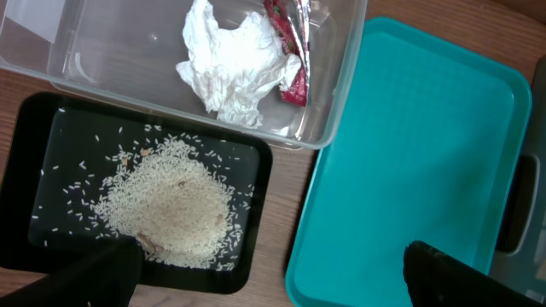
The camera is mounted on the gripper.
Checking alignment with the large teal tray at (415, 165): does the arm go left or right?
Right.
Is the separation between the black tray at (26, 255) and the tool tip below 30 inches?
Yes.
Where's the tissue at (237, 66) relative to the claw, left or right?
Left.
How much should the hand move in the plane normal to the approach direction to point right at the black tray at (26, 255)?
0.281 metres left, 0.168 metres down.
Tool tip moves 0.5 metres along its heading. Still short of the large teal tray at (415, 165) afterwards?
No.
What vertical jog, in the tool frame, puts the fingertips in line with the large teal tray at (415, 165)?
0.120 metres down.
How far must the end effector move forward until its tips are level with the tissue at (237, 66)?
0.269 metres.
